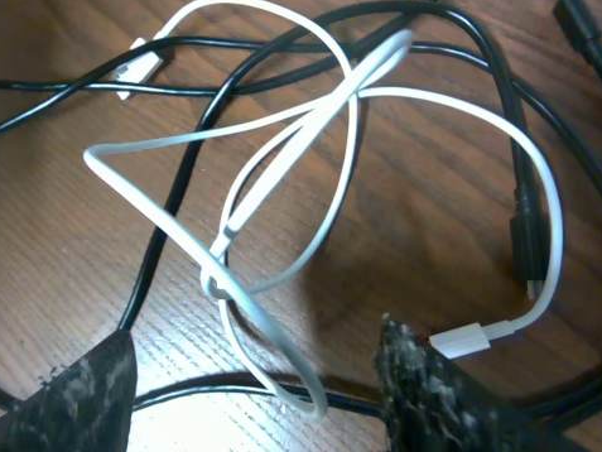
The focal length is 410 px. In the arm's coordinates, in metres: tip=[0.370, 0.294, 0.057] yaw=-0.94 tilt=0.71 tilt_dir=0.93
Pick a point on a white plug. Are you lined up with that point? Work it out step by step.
White plug: at (139, 68)
Going straight down, the gripper lands at: (287, 355)
Offset right in the image ≈ -0.065 m
Offset up in the image ≈ 0.126 m
Image right, in the arm's axes = (cos(yaw), sin(yaw)) = (cos(-0.94), sin(-0.94)) = (0.590, -0.808)
Image up, in the arm's axes = (-sin(yaw), cos(yaw)) = (0.808, 0.590)
Move = offset right × image right + offset up × image up = -0.065 × (0.590, -0.808) + 0.126 × (0.808, 0.590) = (0.063, 0.127) m
Target = tip + move = (0.370, 0.294) + (0.063, 0.127) = (0.433, 0.421) m
Length of the move = √(0.063² + 0.127²) = 0.142 m
Lined up (within 0.02 m)? 0.142 ≥ 0.02, so no
